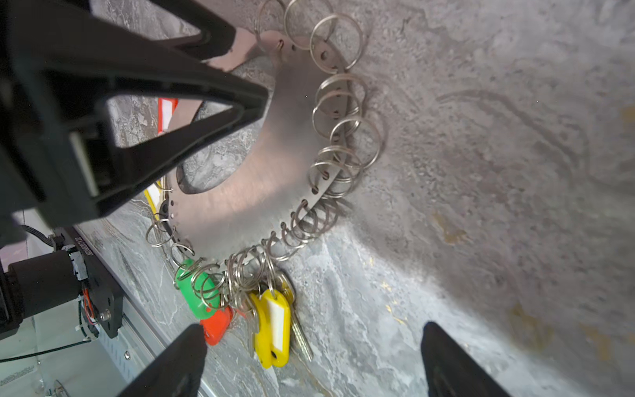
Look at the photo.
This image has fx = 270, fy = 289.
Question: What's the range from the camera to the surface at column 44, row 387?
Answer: 24.3 inches

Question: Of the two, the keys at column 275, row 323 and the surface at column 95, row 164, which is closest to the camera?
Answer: the surface at column 95, row 164

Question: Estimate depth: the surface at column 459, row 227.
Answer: 4.3 inches

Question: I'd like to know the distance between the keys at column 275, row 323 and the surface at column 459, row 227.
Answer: 4.6 inches

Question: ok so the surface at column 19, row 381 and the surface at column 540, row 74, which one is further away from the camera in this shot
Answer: the surface at column 19, row 381

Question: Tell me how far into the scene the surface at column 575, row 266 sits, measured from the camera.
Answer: 3.7 inches

